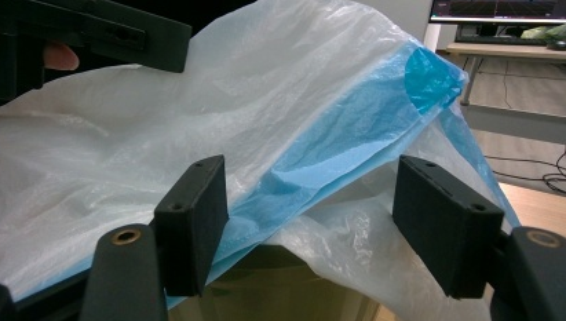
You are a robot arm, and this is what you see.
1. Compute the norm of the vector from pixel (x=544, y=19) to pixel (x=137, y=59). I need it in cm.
191.7 centimetres
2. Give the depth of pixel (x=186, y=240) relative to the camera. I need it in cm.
7.0 centimetres
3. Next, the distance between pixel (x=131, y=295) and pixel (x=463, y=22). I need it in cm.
190.6 centimetres
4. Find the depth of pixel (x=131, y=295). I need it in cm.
5.1 centimetres
